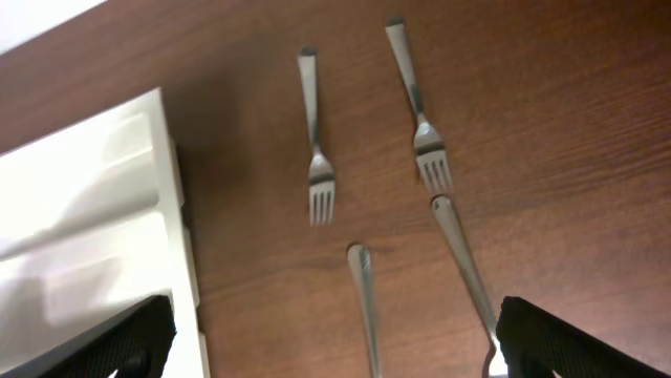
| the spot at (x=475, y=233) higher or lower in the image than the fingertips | Higher. |
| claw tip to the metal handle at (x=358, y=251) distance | 21.0 centimeters. |
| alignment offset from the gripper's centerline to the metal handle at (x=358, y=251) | Right by 2.1 centimeters and down by 10.6 centimeters. |
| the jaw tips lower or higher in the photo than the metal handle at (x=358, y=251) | Lower. |
